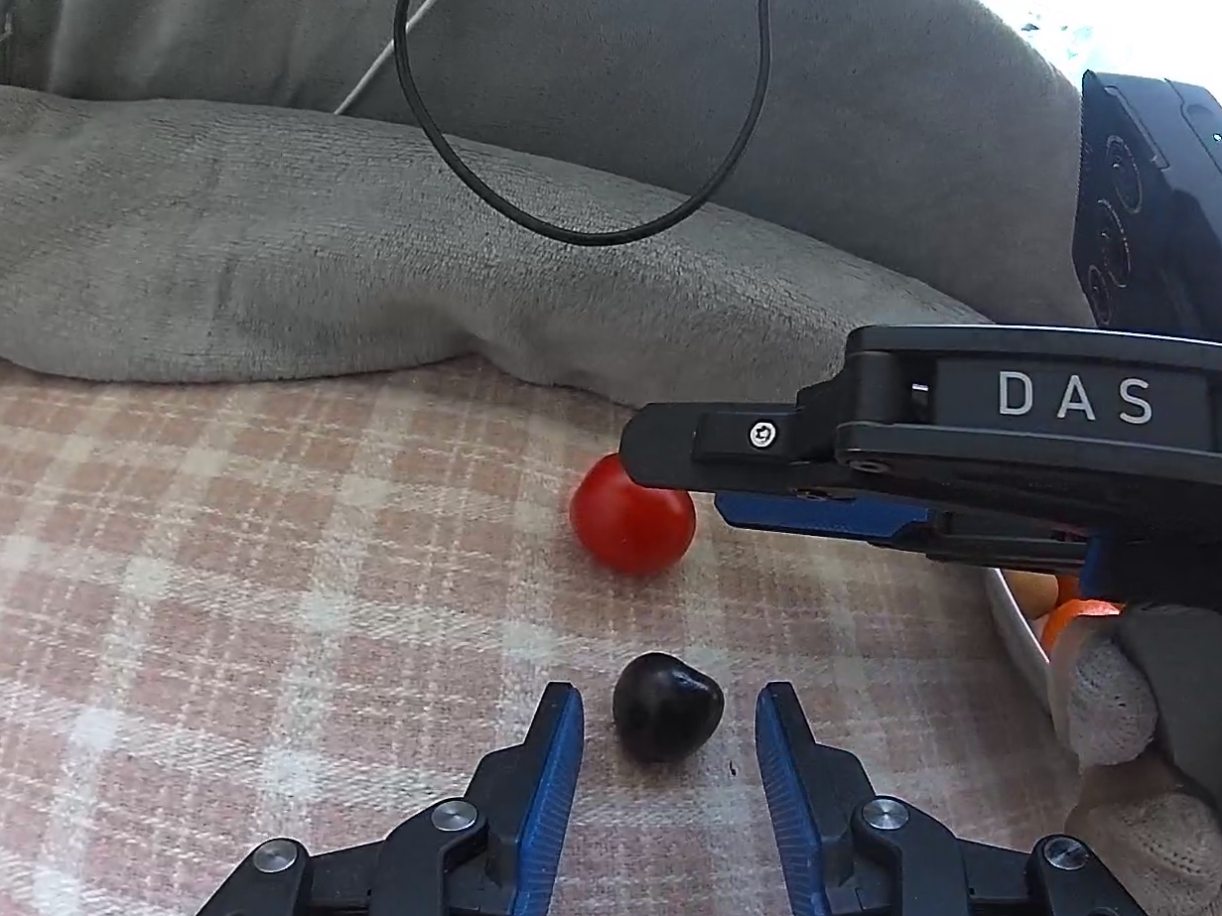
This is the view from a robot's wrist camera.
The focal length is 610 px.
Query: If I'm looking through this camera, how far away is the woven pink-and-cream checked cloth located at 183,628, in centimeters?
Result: 10.3 centimeters
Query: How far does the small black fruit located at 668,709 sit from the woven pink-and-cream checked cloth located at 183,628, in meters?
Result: 0.112 meters
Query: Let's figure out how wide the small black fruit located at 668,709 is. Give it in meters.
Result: 0.023 meters
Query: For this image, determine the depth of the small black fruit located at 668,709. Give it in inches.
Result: 5.0 inches
